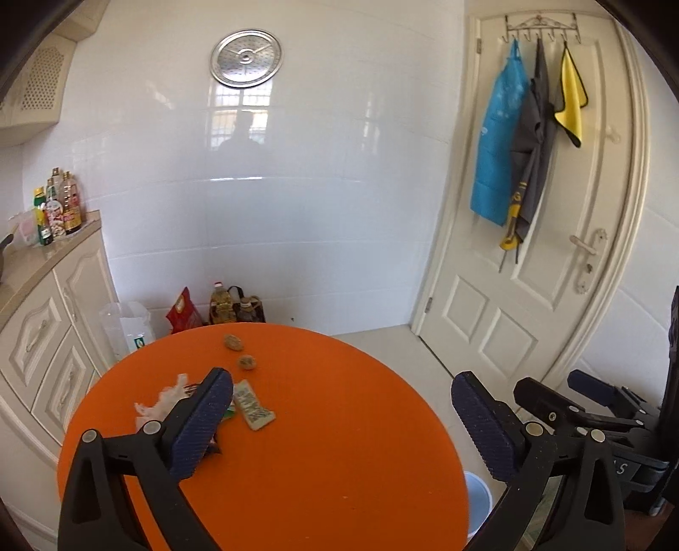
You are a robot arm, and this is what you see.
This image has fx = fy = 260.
### Measure how far the surface at (387, 294) and the surface at (402, 296) are from each other.
A straight line from the surface at (387, 294) to the surface at (402, 296) would be 0.09 m long.

### How far are the surface at (429, 257) and the surface at (418, 308) from each other?
The vector from the surface at (429, 257) to the surface at (418, 308) has a length of 0.30 m.

### camera to the surface at (414, 313) distance pls
The surface at (414, 313) lies at roughly 1.42 m from the camera.

### Compute the depth of the surface at (413, 326) in camera coordinates.
The distance from the camera to the surface at (413, 326) is 1.45 m.

### Depth estimate for the surface at (402, 296), please.
The surface at (402, 296) has a depth from the camera of 1.35 m.

### Between the surface at (414, 313) and the surface at (413, 326), what's the distance?
In the real scene, the surface at (414, 313) and the surface at (413, 326) are separated by 0.08 m, point to point.

### For this image, determine the depth of the surface at (418, 308).
From where the picture was taken, the surface at (418, 308) is about 1.40 m away.

